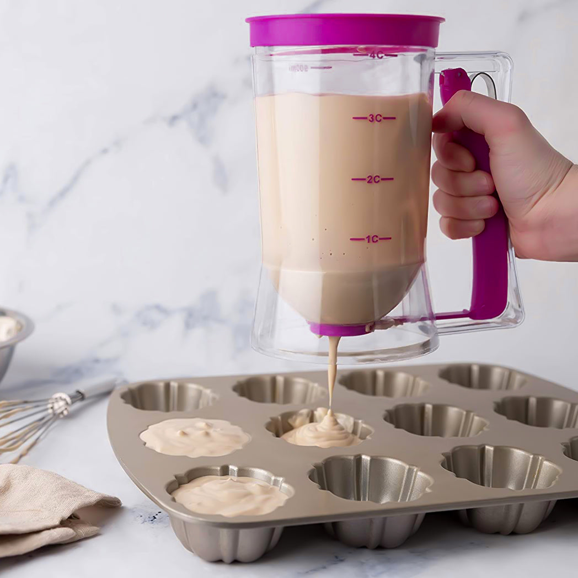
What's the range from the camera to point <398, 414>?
91.7 centimeters
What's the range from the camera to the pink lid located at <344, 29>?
71.9 centimeters
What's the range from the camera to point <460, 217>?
86.8 centimeters
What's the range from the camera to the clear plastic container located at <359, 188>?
73.4 centimeters
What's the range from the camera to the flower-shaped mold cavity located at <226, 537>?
72.8 centimeters
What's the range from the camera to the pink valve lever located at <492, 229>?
84.1 centimeters
